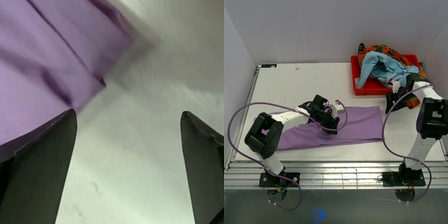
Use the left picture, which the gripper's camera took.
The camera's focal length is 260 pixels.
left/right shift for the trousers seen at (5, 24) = Left: 8.8 cm
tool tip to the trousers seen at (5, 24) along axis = 6.9 cm
